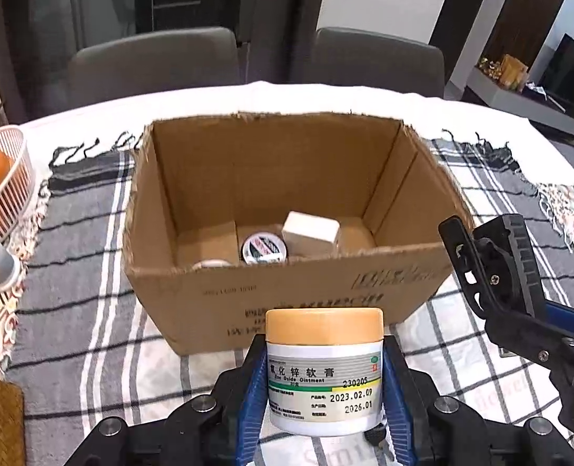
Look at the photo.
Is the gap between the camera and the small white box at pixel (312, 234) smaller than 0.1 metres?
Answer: No.
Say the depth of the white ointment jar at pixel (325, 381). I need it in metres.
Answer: 0.084
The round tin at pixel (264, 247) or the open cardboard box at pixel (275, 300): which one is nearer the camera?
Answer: open cardboard box
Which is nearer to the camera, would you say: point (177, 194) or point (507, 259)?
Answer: point (507, 259)
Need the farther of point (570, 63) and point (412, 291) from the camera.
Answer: point (570, 63)
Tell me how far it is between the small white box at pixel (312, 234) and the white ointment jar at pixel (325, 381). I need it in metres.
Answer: 0.227
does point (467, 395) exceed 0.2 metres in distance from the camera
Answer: Yes.
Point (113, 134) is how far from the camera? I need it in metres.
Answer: 0.474
